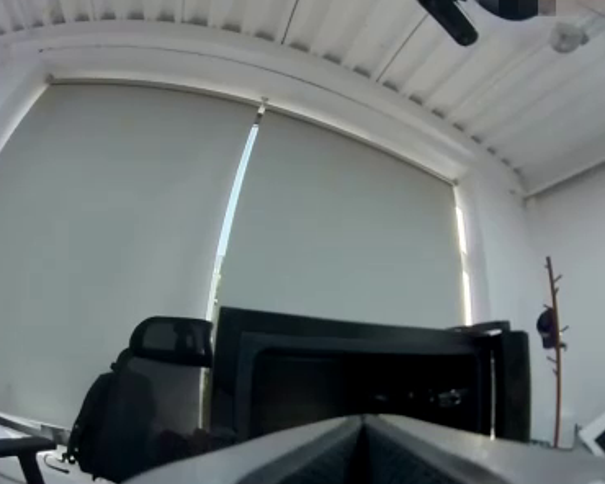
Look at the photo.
How far off is the surface at <362, 247> from whoever took this picture? Report lengths in metres. Tell me briefly.

The surface at <362, 247> sits about 1.45 m away.

Depth to the fridge @ <358, 370>, please. Report lengths in metres. Tell me briefly.

Depth: 0.49 m.

Compute the depth of the surface at <319, 262> in camera coordinates. Report lengths in metres. Tell me briefly.

Close to 1.34 m.

What's the range from the camera to the surface at <187, 304>? Report lengths in metres. Tell me briefly.

1.12 m, roughly.

Is the surface at <228, 314> less than 0.096 m from the camera?

nope

camera to the surface at <358, 205> distance pls
Report lengths in metres. Tell me briefly.

The surface at <358, 205> sits about 1.55 m away.

What's the camera's distance to the surface at <568, 393>? Report lengths in metres. Tell me briefly.

The surface at <568, 393> sits about 1.07 m away.

distance camera the surface at <475, 105>
Report lengths in metres. Tell me briefly.

Approximately 1.58 m.

